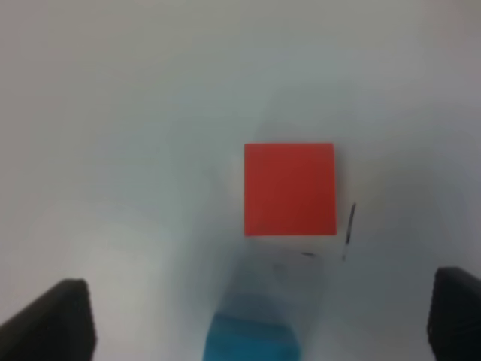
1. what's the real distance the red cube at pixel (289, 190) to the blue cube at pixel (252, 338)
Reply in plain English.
Straight-line distance, the red cube at pixel (289, 190) to the blue cube at pixel (252, 338): 6.3 cm.
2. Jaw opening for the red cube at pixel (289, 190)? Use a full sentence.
The real-world width of the red cube at pixel (289, 190) is close to 3.9 cm.
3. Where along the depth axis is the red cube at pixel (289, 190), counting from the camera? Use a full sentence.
The red cube at pixel (289, 190) appears at a camera distance of 19.4 cm.
